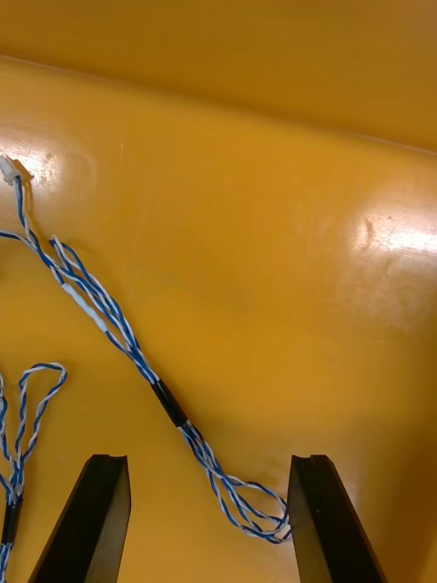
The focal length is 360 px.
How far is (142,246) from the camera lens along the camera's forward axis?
13.0cm

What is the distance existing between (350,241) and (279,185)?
34mm

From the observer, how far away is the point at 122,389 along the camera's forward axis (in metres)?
0.139

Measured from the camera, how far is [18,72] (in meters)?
0.119

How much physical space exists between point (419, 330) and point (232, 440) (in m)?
0.085

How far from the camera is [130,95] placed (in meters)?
0.121

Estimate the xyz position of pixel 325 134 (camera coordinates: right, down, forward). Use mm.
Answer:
(40, -55, 124)

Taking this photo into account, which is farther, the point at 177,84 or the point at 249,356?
the point at 249,356

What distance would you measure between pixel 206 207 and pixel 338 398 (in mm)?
91

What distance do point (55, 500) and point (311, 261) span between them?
0.142 metres

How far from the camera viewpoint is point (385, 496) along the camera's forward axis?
0.152 m

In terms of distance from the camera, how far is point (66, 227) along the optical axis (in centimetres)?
12.8

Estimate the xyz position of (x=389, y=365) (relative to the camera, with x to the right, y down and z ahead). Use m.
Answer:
(0.070, 0.029, 0.141)

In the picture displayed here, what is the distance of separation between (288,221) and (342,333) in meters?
0.048

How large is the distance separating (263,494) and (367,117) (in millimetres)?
148

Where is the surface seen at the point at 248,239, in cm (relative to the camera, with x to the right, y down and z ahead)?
(1.4, -1.9, 13.1)

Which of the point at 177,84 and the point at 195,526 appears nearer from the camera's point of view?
the point at 177,84

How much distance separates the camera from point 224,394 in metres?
0.141

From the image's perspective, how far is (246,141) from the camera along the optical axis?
12.5 centimetres

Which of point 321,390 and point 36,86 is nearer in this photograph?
point 36,86

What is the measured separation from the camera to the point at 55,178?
0.125 m
